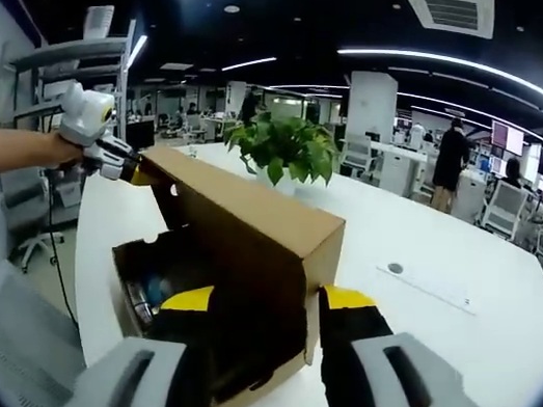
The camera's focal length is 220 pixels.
Input: pixel x=131, y=70 further than 10 metres from cam
Output: No
Input: pixel x=410, y=178 further than 5.5 metres from cam
Output: No
Input: pixel x=206, y=77 further than 10 metres from cam
Output: No
Input: pixel x=450, y=223 further than 0.4 metres from cam
Output: Yes
Input: pixel x=141, y=172 further than 0.13 metres from cam
Output: Yes
